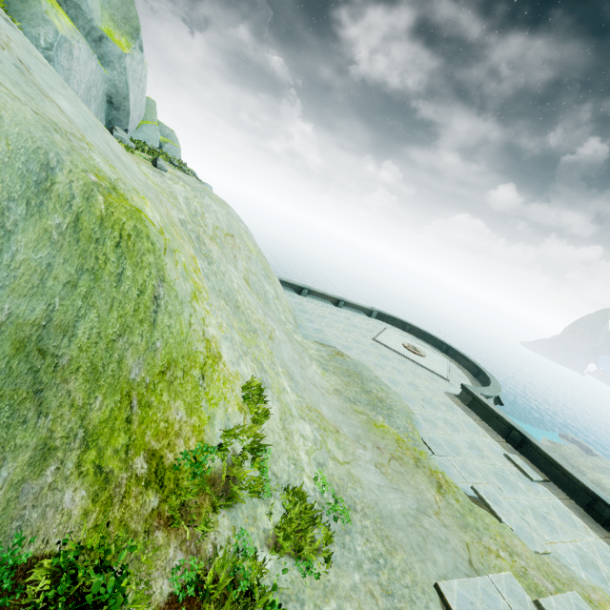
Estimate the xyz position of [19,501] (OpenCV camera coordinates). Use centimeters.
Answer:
(-306, 211, 327)

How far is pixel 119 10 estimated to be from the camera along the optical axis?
14.4m

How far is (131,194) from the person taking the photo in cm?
472

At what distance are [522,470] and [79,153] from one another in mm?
17594

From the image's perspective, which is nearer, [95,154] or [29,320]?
[29,320]

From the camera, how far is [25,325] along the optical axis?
350cm

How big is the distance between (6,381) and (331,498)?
6.22m

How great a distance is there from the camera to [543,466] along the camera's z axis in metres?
13.7

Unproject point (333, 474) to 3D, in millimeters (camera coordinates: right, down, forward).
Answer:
(683, 4112, 7414)

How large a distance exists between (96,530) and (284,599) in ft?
9.59

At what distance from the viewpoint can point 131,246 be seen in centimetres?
419

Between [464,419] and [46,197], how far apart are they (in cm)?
1789

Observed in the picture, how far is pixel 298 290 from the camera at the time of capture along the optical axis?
1002 inches

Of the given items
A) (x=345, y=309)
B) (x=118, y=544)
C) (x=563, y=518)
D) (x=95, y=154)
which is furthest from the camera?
(x=345, y=309)

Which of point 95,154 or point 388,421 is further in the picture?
point 388,421

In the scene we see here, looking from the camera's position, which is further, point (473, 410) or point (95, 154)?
point (473, 410)

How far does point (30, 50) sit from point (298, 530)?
965 cm

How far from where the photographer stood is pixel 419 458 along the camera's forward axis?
9836mm

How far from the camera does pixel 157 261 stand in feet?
15.3

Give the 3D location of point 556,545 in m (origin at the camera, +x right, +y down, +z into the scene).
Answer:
(7.82, 7.49, 9.49)

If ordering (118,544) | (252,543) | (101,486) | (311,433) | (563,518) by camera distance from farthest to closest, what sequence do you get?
(563,518) > (311,433) > (252,543) > (101,486) > (118,544)

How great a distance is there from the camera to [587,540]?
10375 mm

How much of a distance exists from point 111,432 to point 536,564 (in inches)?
402
